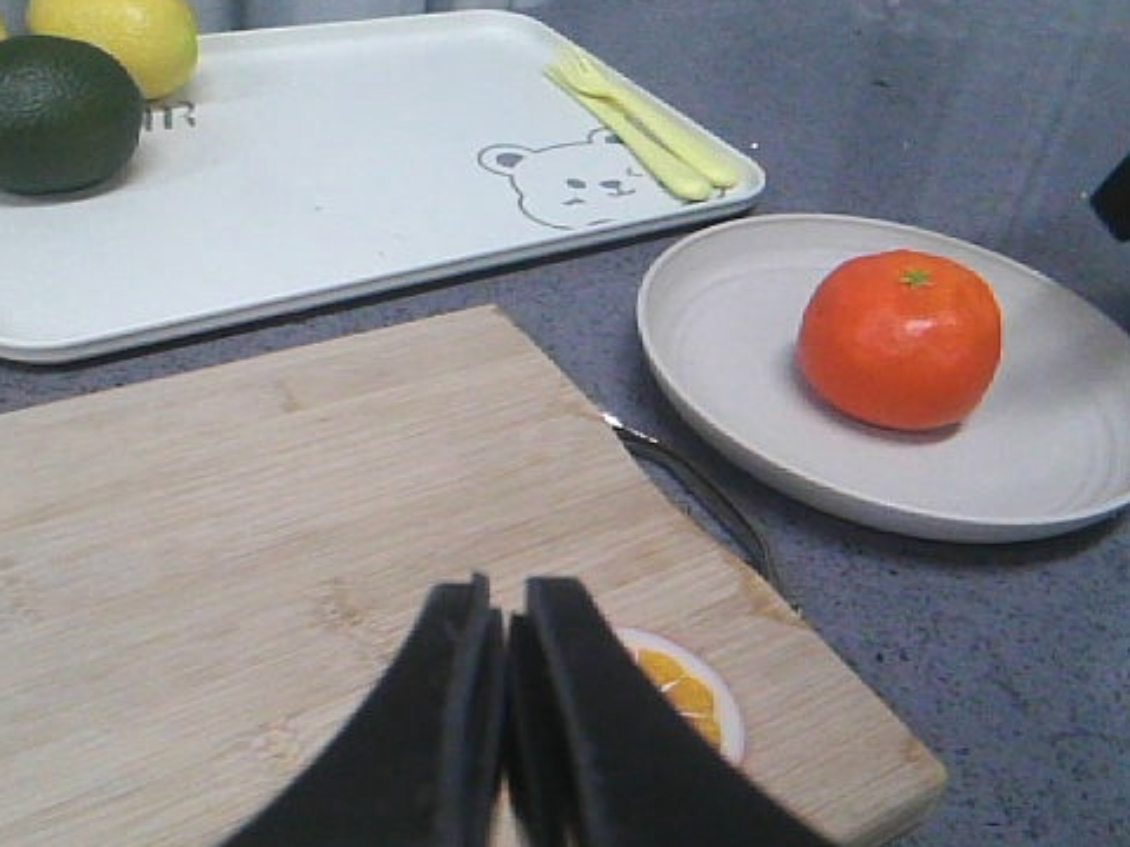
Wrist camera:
How wide does the hand have to open to take the orange seen at (898, 339) (centimetres)? Just the number.
7.0

When you look at this picture and think about how far things are from the camera, which would you say is nearer, the plate seen at (1072, 438) or the tray seen at (349, 158)?
plate

